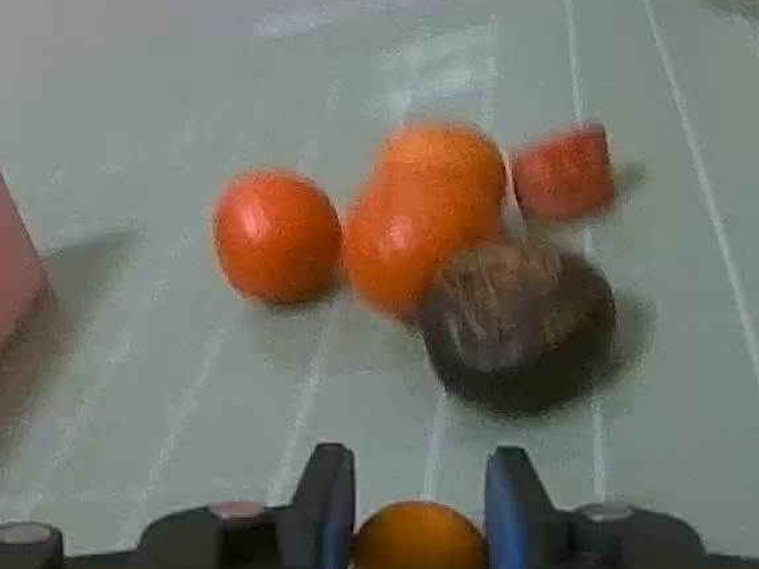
[request] Which way, left or right in the image, would the small orange fruit at column 279, row 229 be shoved if the dark fruit at column 513, row 319 were pushed straight into it?
Options: right | left
[reply] left
[request] Scanning the photo bottom row first and moving up, which gets encountered later, the small orange fruit at column 279, row 229 or the dark fruit at column 513, row 319?
Options: the small orange fruit | the dark fruit
[reply] the small orange fruit
[request] Sorting detections by x descending, would the dark fruit at column 513, row 319 come before or after an object sitting exactly at the image centre?
Options: before | after
[reply] before
